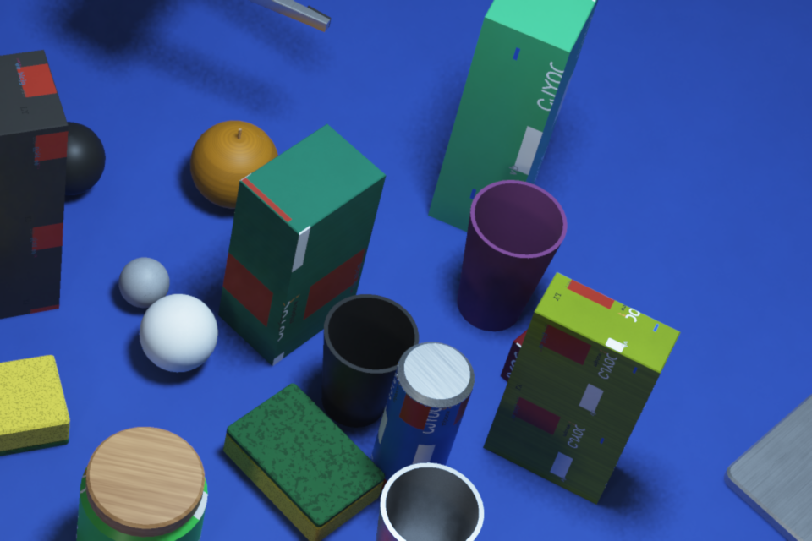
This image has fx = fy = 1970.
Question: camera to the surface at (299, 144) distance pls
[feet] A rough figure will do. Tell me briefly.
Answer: Estimated at 5ft.

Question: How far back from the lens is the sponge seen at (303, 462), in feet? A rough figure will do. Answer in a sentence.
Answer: I'd estimate 5ft.

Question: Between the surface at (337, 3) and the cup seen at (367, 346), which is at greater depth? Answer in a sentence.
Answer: The surface at (337, 3), it's more distant.

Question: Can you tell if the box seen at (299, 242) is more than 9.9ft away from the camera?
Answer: no

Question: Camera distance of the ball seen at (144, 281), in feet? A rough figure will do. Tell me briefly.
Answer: Estimated at 5ft.

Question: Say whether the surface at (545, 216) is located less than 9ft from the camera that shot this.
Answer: yes

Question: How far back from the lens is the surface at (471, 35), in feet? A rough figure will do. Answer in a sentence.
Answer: I'd say 6ft.

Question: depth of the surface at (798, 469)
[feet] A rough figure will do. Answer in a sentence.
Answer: The depth is 5ft.

